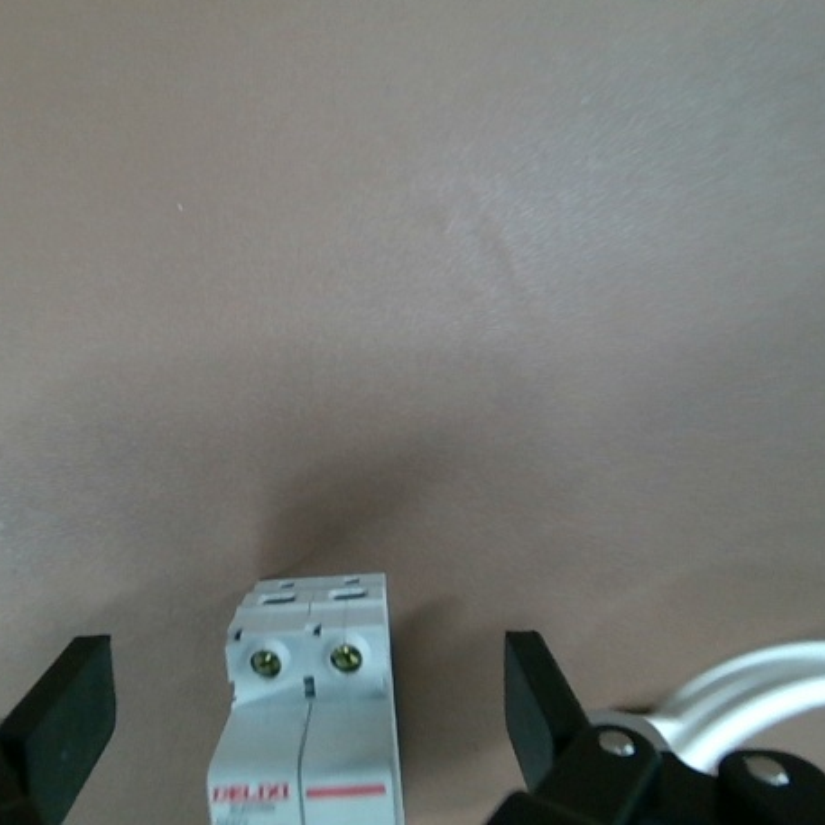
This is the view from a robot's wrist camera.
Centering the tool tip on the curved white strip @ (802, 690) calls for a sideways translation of 12.8 centimetres to the right.
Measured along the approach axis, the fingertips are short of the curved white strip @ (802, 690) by 1.3 centimetres.
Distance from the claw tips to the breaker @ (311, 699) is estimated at 1.2 centimetres.
